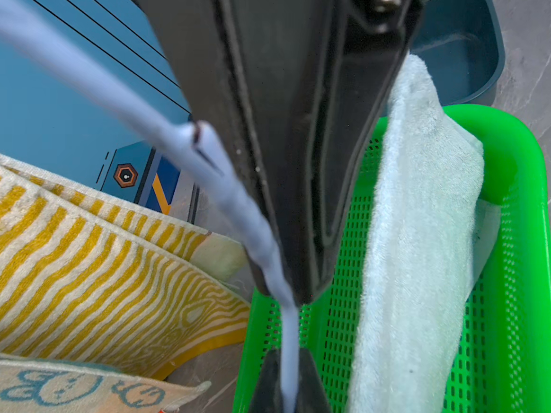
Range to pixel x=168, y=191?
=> 70.1 cm
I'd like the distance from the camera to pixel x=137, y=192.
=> 64.6 cm
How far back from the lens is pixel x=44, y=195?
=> 23.4 cm
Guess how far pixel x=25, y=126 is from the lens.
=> 50.6 cm
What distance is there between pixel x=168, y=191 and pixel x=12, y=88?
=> 30.1 cm
